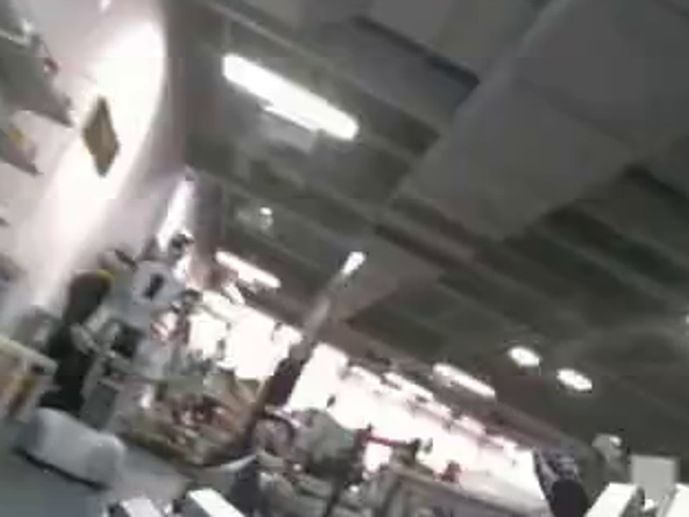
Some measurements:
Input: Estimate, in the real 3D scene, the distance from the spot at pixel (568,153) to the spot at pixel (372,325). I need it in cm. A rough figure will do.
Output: It comes to 437 cm.
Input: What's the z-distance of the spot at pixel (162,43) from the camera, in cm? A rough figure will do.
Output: It's 598 cm away.
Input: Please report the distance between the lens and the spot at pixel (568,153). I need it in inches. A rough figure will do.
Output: The depth is 192 in.
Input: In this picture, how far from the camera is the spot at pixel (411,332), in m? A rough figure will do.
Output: It's 8.90 m away.
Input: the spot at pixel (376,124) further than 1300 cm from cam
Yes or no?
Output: no
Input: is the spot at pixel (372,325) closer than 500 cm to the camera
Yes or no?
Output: no
